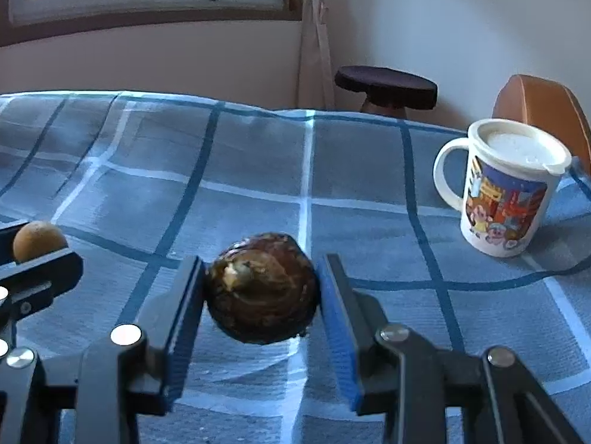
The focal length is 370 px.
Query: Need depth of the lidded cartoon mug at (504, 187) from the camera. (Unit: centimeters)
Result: The depth is 22.9 centimeters.
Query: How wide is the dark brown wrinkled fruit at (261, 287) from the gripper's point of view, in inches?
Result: That'd be about 1.4 inches.
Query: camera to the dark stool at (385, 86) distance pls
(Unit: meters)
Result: 1.857 meters from the camera.
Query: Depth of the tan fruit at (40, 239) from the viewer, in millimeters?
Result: Roughly 131 millimeters from the viewpoint.
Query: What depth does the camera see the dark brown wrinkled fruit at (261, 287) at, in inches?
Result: 4.2 inches.
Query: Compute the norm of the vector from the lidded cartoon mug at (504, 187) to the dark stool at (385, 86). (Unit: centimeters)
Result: Estimated: 176.9 centimeters.
